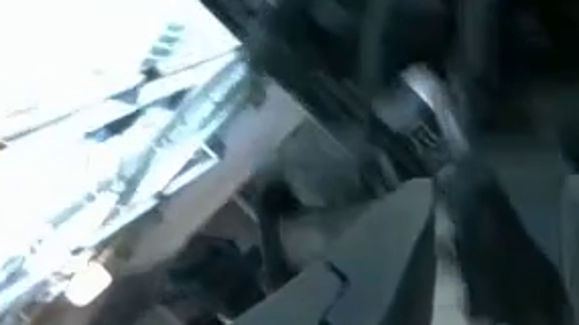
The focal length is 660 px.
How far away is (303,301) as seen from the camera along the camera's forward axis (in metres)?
0.067

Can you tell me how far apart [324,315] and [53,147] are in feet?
13.545

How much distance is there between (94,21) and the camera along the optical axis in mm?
3736

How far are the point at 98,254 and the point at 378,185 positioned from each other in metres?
4.398

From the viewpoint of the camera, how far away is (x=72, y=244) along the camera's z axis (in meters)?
4.357

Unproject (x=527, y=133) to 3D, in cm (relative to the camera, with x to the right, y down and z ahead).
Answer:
(7.0, -0.8, 18.4)

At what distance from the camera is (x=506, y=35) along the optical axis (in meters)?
0.186

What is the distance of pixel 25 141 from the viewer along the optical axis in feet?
12.571

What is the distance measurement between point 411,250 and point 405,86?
0.611 ft

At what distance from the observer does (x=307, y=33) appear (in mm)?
252

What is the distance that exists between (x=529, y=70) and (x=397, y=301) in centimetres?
14.8

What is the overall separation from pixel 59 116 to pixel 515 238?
400.7cm

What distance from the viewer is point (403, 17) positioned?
0.244 m

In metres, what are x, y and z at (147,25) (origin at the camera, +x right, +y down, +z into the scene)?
(-0.807, -0.811, 4.025)

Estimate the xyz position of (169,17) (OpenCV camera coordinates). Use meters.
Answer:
(-0.697, -0.879, 4.095)

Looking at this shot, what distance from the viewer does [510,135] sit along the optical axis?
0.186 m

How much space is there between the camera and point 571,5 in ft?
0.582

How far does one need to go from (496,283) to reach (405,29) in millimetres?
108
